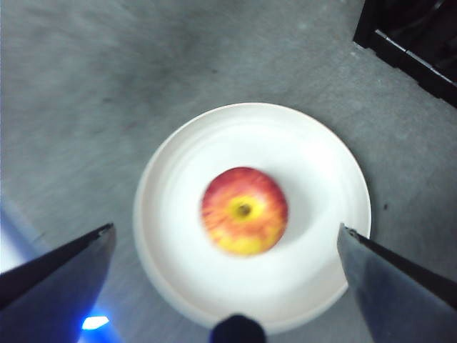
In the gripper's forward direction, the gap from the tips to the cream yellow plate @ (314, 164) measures 16 cm.
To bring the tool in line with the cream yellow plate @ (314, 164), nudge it right.
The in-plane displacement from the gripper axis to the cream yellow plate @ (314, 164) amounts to 7 cm to the right and 3 cm down.
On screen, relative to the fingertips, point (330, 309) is lower.
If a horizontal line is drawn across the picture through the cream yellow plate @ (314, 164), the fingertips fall below it.
